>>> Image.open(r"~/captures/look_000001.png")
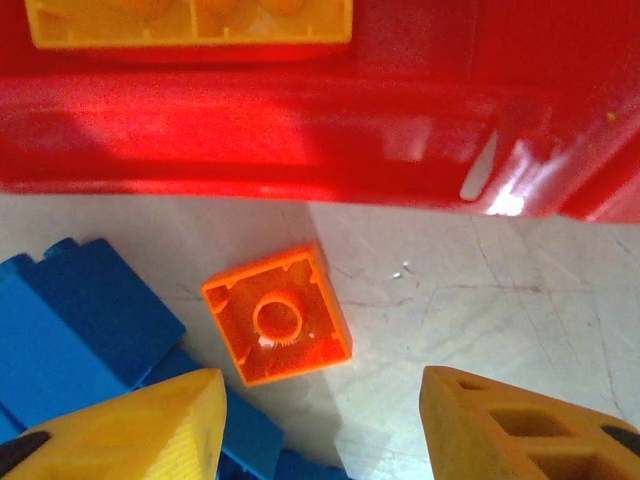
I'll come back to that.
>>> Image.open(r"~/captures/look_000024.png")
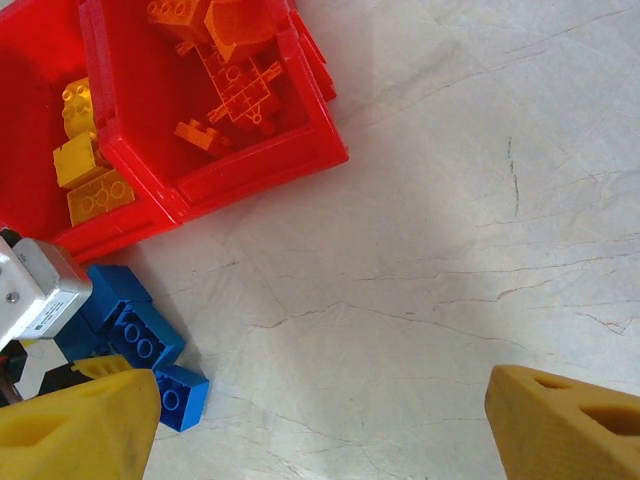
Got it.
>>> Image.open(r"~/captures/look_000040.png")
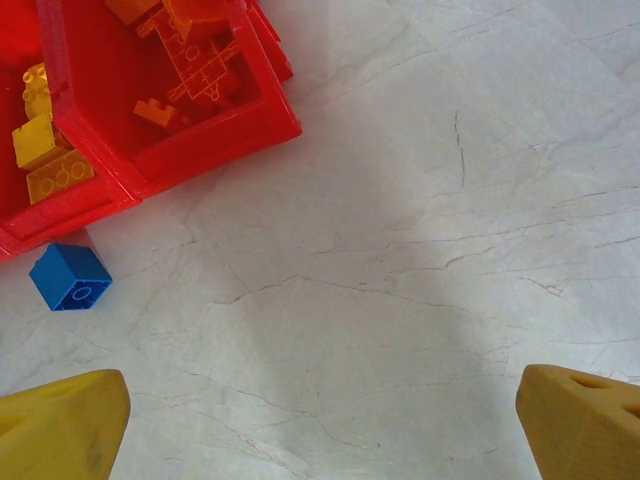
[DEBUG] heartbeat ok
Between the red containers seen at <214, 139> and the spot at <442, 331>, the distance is 17.1 centimeters.
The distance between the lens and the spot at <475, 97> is 22.8 centimeters.
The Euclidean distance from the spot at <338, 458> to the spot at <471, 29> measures 26.7 centimeters.
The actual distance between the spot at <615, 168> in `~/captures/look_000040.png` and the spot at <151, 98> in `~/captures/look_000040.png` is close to 27.7 centimeters.
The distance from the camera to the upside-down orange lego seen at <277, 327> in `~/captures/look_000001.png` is 10.6 centimeters.
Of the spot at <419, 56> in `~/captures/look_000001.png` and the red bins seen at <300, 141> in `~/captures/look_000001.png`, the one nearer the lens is the red bins seen at <300, 141> in `~/captures/look_000001.png`.
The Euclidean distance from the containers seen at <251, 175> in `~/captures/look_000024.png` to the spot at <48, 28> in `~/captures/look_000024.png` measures 20.3 centimeters.
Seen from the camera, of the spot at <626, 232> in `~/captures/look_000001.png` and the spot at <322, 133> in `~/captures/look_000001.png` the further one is the spot at <626, 232> in `~/captures/look_000001.png`.
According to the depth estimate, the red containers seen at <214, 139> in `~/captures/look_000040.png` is 23.1 centimeters from the camera.
